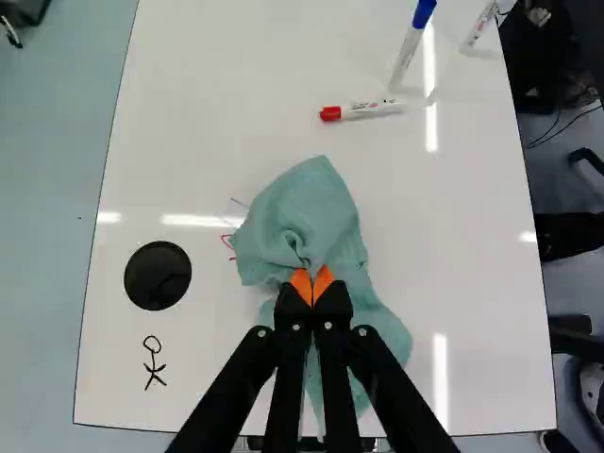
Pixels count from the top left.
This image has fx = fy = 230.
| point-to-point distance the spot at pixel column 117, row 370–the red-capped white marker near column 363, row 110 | 47cm |
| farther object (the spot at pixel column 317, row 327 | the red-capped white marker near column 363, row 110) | the red-capped white marker near column 363, row 110 |
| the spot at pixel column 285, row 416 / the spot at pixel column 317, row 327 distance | 5cm |
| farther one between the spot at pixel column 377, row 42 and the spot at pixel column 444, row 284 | the spot at pixel column 377, row 42 |
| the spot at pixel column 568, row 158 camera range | 117cm |
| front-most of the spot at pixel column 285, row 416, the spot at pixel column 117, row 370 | the spot at pixel column 285, row 416 |
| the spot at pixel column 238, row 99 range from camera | 34cm |
